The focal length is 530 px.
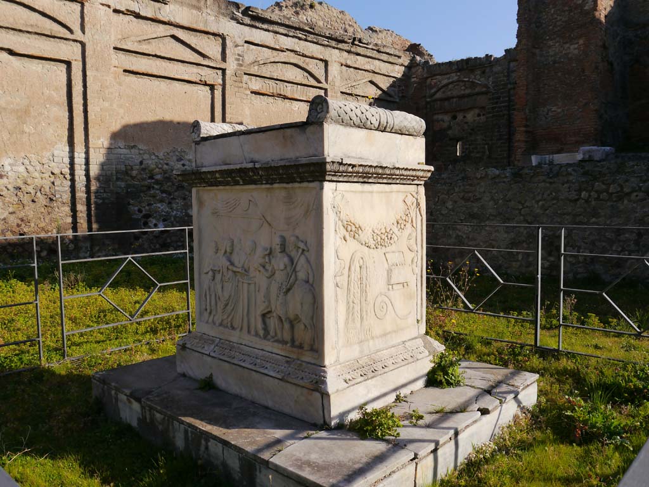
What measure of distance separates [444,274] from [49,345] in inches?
271

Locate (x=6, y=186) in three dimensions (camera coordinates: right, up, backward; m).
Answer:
(-5.83, 1.04, -9.74)

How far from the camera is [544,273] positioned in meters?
9.06

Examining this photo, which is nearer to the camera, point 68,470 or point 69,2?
point 68,470

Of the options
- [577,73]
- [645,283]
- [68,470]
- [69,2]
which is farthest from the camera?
[577,73]

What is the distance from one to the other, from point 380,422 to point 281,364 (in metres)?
0.67

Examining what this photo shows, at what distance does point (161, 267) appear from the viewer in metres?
9.91

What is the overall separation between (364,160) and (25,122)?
9196 mm

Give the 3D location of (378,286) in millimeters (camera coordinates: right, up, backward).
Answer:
(340, -268, -3328)

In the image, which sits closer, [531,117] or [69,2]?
[69,2]

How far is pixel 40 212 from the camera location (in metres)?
10.2

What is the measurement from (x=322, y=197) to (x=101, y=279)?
6.51 metres

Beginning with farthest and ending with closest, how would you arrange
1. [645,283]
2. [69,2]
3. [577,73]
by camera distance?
[577,73], [69,2], [645,283]

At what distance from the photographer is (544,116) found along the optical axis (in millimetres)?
13141

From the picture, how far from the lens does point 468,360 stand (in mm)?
4223

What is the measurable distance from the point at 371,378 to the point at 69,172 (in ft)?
31.0

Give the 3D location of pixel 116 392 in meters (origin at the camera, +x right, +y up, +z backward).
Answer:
(-1.43, -1.02, -3.65)

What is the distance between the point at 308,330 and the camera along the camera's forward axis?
9.95 ft

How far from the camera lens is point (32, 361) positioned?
4.88 metres

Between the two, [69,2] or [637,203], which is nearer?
[637,203]

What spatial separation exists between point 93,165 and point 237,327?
870cm

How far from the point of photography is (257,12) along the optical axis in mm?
13133

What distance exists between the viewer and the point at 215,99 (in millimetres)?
12742
